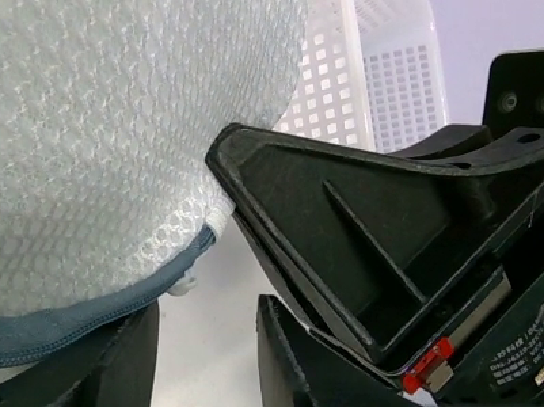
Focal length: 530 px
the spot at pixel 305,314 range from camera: 6.6 inches
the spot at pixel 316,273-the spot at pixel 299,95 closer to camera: the spot at pixel 316,273
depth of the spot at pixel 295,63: 5.7 inches
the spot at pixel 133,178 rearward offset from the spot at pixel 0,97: 1.3 inches
